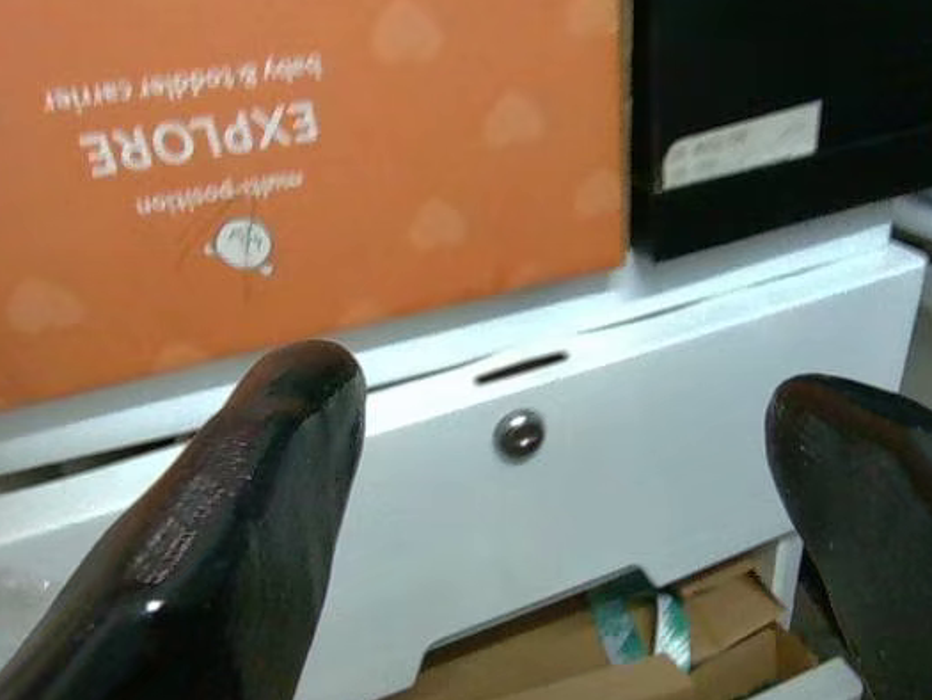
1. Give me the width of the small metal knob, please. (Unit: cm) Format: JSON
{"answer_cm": 2.4}
